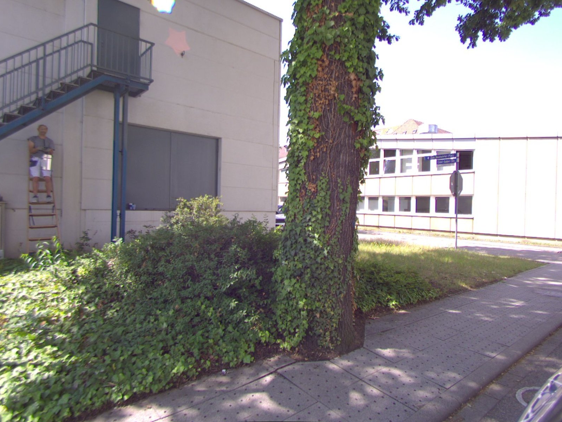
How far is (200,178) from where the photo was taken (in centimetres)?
1083

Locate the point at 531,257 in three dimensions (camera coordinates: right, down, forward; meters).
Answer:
(8.54, 1.52, 11.95)

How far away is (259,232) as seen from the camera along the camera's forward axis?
5.30 metres

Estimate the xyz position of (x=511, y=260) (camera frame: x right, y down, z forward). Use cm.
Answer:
(679, 141, 1031)

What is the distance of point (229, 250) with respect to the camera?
4429mm

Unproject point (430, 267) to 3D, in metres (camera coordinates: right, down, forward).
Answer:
(3.34, 1.20, 7.83)

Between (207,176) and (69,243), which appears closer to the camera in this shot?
(69,243)

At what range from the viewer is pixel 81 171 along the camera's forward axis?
866cm

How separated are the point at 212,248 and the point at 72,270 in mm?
2771

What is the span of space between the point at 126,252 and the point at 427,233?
19492 millimetres

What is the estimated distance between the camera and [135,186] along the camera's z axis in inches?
377

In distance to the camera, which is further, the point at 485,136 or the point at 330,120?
the point at 485,136

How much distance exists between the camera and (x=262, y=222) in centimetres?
518

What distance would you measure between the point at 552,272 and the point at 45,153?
1235 centimetres

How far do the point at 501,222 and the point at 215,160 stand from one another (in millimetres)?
15699

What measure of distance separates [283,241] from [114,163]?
20.9 ft

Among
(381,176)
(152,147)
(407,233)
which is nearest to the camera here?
(152,147)

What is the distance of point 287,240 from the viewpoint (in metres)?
3.69

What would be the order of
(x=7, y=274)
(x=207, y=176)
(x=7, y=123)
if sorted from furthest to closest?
(x=207, y=176) > (x=7, y=123) > (x=7, y=274)

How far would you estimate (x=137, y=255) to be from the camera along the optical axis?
4.09 meters

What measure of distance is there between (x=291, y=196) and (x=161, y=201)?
24.0 feet

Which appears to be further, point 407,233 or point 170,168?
point 407,233

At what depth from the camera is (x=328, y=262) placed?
7.62 m
